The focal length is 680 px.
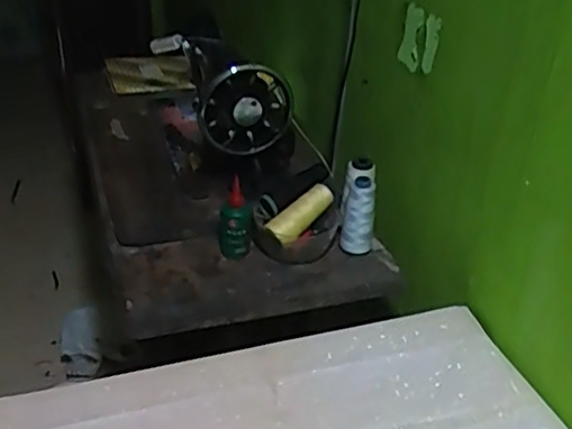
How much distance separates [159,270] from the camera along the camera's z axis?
928 millimetres

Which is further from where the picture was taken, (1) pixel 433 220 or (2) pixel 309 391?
(1) pixel 433 220

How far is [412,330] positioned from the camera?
850 millimetres

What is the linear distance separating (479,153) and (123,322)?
509 mm

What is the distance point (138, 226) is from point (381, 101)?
1.471 feet

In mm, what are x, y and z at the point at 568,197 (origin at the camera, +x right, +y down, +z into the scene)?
(293, -18, 714)

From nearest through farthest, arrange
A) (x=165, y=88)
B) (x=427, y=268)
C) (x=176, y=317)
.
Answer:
1. (x=176, y=317)
2. (x=427, y=268)
3. (x=165, y=88)

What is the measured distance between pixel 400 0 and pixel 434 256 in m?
0.39

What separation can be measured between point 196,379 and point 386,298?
12.25 inches

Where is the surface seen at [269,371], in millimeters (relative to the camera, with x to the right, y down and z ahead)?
(-19, 178, 772)

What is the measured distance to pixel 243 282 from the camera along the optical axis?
0.93 metres

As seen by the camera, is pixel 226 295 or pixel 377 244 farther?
pixel 377 244

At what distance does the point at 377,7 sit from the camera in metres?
1.08

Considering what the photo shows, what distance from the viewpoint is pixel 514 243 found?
2.717ft

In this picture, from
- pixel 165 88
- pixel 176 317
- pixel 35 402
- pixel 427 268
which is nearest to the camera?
pixel 35 402

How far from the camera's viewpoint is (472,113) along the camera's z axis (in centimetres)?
88.8

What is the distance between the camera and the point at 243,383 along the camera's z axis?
0.76 meters

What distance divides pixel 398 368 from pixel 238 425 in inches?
7.93

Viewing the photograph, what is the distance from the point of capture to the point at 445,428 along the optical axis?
724 millimetres

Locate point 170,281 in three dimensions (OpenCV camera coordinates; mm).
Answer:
(-158, 91, 923)

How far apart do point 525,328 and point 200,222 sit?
0.51m

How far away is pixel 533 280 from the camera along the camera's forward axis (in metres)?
0.80

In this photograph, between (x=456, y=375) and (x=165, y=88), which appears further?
(x=165, y=88)
